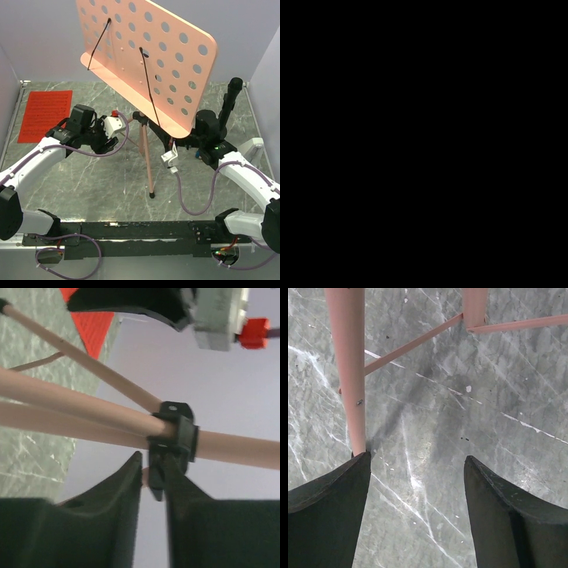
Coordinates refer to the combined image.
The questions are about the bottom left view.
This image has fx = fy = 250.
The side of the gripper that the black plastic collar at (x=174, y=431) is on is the right.
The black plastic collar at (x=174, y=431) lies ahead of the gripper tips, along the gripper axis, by 1.5 centimeters.
